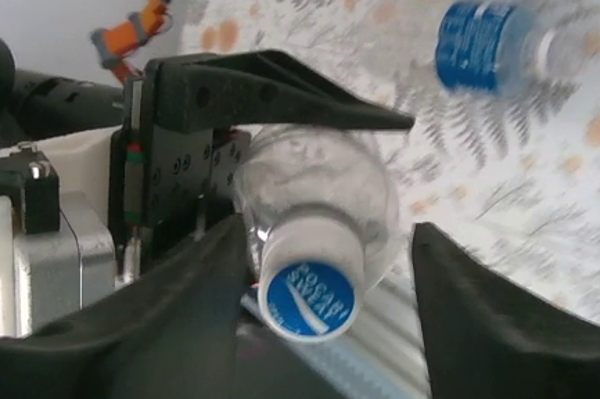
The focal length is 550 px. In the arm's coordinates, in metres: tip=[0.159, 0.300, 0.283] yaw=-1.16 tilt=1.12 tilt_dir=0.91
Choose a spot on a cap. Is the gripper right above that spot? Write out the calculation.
Cap: pixel (308, 297)
Spot straight below the gripper: (348, 231)
Error right in the picture ~ -0.005 m
Error up in the picture ~ -0.017 m
Picture right, in the arm's axes = (cos(yaw), sin(yaw)) = (cos(-1.16), sin(-1.16)) = (0.399, -0.917)
Picture up, in the arm's axes = (-sin(yaw), cos(yaw)) = (0.917, 0.399)
Move = error right * picture right + error up * picture up = -0.005 * (0.399, -0.917) + (-0.017) * (0.917, 0.399) = (-0.018, -0.002) m
Goal = tip + move = (0.159, 0.300) + (-0.018, -0.002) = (0.141, 0.298) m
Length of the move = sqrt((-0.018)**2 + (-0.002)**2) = 0.018 m
Lined up (within 0.02 m)? 0.018 < 0.02, so yes
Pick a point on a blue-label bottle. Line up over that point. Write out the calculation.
Blue-label bottle: pixel (499, 46)
Spot straight below the gripper: (348, 231)
Error right in the picture ~ -0.061 m, after correcting for the viewing angle (in raw pixels, the point is right of the landing spot)
Error up in the picture ~ 0.102 m
Picture right, in the arm's axes = (cos(yaw), sin(yaw)) = (cos(-1.16), sin(-1.16)) = (0.399, -0.917)
Picture up, in the arm's axes = (-sin(yaw), cos(yaw)) = (0.917, 0.399)
Move = error right * picture right + error up * picture up = -0.061 * (0.399, -0.917) + 0.102 * (0.917, 0.399) = (0.069, 0.097) m
Goal = tip + move = (0.159, 0.300) + (0.069, 0.097) = (0.228, 0.397) m
Length of the move = sqrt(0.069**2 + 0.097**2) = 0.119 m
Already lined up (within 0.02 m)? 0.119 >= 0.02, so no
